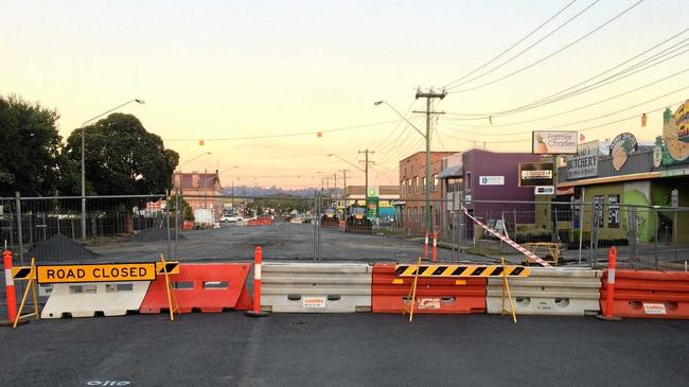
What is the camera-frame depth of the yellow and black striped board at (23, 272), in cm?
882.0
